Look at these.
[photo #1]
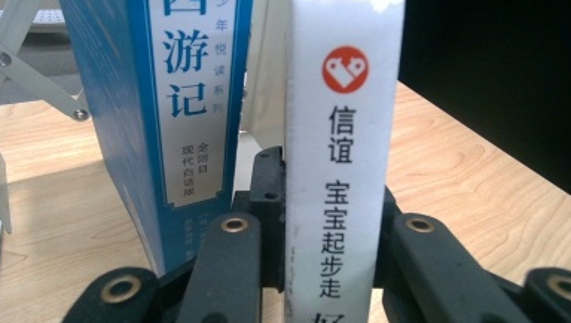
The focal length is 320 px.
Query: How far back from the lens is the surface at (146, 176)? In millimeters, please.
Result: It's about 102 millimeters away.
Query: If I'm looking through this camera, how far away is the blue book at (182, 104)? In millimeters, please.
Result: 86 millimeters.
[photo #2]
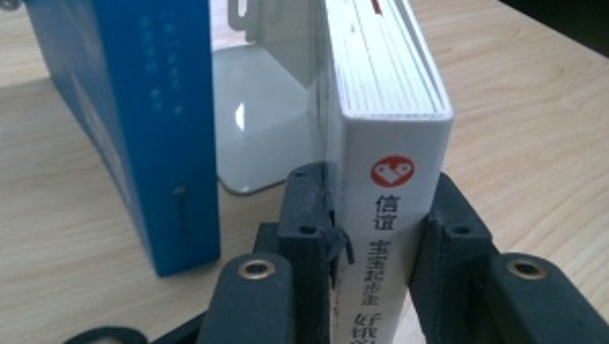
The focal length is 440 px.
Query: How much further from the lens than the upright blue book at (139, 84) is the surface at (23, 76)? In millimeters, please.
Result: Depth difference is 150 millimeters.
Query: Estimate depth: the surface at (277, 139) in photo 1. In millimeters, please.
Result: That's 294 millimeters.
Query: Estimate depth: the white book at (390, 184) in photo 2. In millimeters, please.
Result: It's roughly 74 millimeters from the lens.
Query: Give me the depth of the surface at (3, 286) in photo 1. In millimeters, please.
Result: The depth is 188 millimeters.
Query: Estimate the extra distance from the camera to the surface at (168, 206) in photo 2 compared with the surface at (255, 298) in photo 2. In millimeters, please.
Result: 92 millimeters more distance.
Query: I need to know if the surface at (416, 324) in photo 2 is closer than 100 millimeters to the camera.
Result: No
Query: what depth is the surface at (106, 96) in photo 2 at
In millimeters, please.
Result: I'd estimate 130 millimeters.
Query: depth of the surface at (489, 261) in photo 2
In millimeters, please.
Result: Depth: 73 millimeters.
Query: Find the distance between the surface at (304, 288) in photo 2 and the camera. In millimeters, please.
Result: It's 79 millimeters away.
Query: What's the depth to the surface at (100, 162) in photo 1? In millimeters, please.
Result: 271 millimeters or so.
